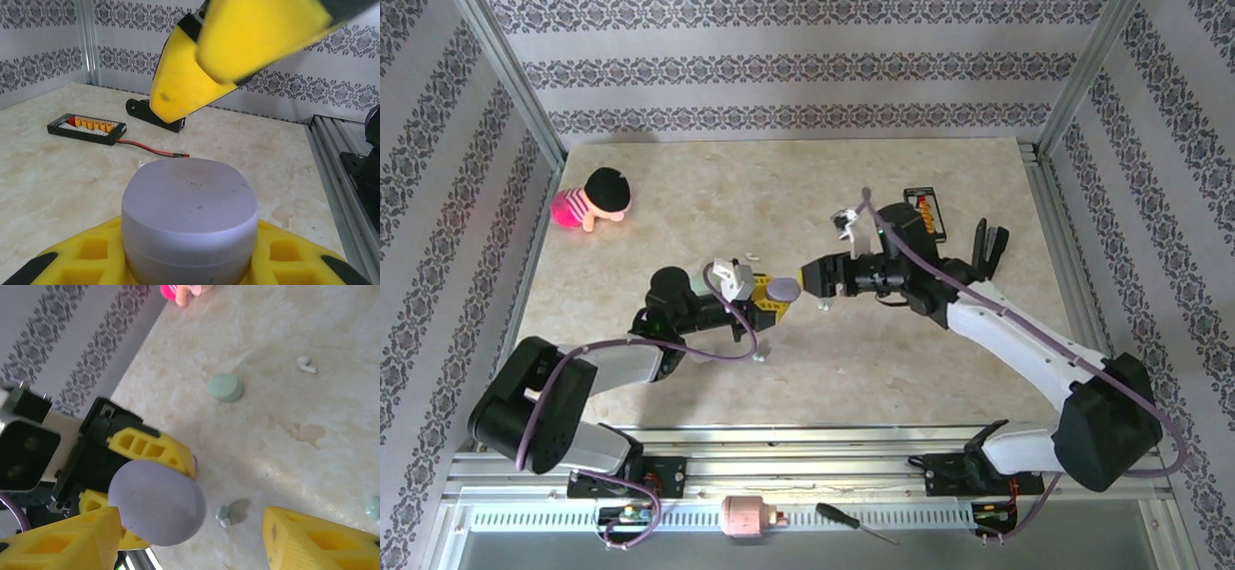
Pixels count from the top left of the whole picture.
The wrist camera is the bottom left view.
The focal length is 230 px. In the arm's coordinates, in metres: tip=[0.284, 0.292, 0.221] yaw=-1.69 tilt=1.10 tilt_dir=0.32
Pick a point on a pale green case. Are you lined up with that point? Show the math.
Pale green case: pixel (225, 387)
Spot straight below the gripper: (320, 538)
Offset right in the picture ≈ -0.077 m
Offset up in the picture ≈ 0.213 m
Picture right, in the arm's axes = (cos(yaw), sin(yaw)) = (cos(-1.69), sin(-1.69)) = (-0.119, -0.993)
Picture up, in the arm's axes = (-sin(yaw), cos(yaw)) = (0.993, -0.119)
Move = offset right × picture right + offset up × picture up = -0.077 × (-0.119, -0.993) + 0.213 × (0.993, -0.119) = (0.221, 0.051) m
Target = tip + move = (0.284, 0.292) + (0.221, 0.051) = (0.505, 0.343) m
Distance to move = √(0.221² + 0.051²) = 0.227 m
Lined up (within 0.02 m)? 0.227 ≥ 0.02, so no
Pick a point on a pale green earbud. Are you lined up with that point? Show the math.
Pale green earbud: pixel (224, 514)
Spot straight below the gripper: (320, 538)
Offset right in the picture ≈ -0.106 m
Offset up in the picture ≈ 0.034 m
Picture right, in the arm's axes = (cos(yaw), sin(yaw)) = (cos(-1.69), sin(-1.69)) = (-0.119, -0.993)
Picture up, in the arm's axes = (-sin(yaw), cos(yaw)) = (0.993, -0.119)
Move = offset right × picture right + offset up × picture up = -0.106 × (-0.119, -0.993) + 0.034 × (0.993, -0.119) = (0.046, 0.101) m
Target = tip + move = (0.284, 0.292) + (0.046, 0.101) = (0.330, 0.393) m
Distance to move = √(0.046² + 0.101²) = 0.111 m
Lined up (within 0.02 m)? 0.111 ≥ 0.02, so no
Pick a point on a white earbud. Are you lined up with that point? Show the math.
White earbud: pixel (304, 362)
Spot straight below the gripper: (320, 538)
Offset right in the picture ≈ 0.034 m (measured in the arm's xy plane; from this camera angle, the point appears left of the landing spot)
Offset up in the picture ≈ 0.212 m
Picture right, in the arm's axes = (cos(yaw), sin(yaw)) = (cos(-1.69), sin(-1.69)) = (-0.119, -0.993)
Picture up, in the arm's axes = (-sin(yaw), cos(yaw)) = (0.993, -0.119)
Move = offset right × picture right + offset up × picture up = 0.034 × (-0.119, -0.993) + 0.212 × (0.993, -0.119) = (0.206, -0.059) m
Target = tip + move = (0.284, 0.292) + (0.206, -0.059) = (0.490, 0.233) m
Distance to move = √(0.206² + (-0.059)²) = 0.214 m
Lined up (within 0.02 m)? 0.214 ≥ 0.02, so no
